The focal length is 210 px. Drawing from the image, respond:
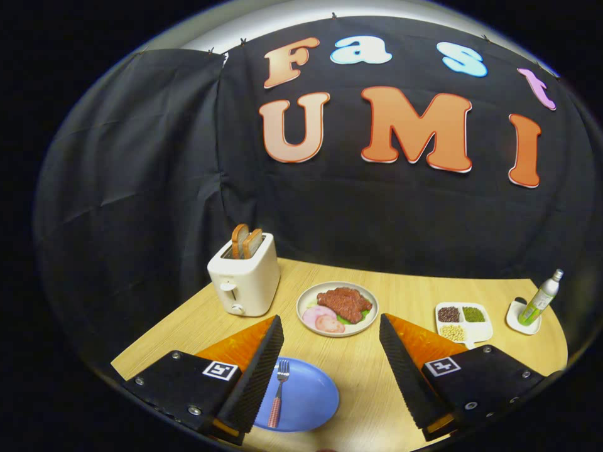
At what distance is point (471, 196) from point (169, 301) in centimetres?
132.7

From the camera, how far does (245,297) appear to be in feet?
1.412

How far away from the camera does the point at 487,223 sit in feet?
1.566

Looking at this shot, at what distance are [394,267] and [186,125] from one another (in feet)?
3.533

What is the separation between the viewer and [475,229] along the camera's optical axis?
508mm

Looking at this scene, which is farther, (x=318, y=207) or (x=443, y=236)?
(x=318, y=207)

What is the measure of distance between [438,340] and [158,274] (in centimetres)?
98.6

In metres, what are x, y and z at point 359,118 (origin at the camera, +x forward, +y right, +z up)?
(0.567, 0.175, 0.408)

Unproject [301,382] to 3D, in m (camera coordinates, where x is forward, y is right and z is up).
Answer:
(0.263, -0.013, -0.316)

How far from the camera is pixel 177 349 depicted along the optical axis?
0.329 m

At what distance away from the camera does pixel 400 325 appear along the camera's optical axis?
0.108 meters

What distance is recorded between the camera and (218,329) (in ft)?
1.358

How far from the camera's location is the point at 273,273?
552 mm

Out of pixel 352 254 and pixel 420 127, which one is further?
pixel 352 254

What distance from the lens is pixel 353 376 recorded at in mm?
271

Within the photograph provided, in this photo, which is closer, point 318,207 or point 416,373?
point 416,373

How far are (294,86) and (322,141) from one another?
0.302 metres

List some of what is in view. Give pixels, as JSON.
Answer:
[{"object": "blue plate", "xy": [311, 402]}]
